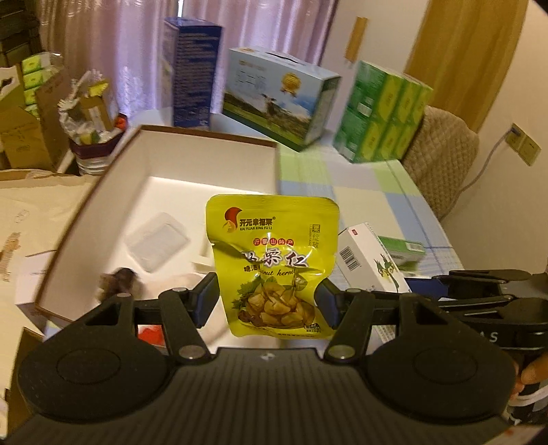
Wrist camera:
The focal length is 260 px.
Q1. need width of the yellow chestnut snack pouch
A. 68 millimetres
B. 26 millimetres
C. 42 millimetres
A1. A.

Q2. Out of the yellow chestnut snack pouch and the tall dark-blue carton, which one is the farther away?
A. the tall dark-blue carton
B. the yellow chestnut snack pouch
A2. A.

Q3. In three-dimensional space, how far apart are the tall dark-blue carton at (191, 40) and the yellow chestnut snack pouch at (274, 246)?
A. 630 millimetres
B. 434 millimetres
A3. B.

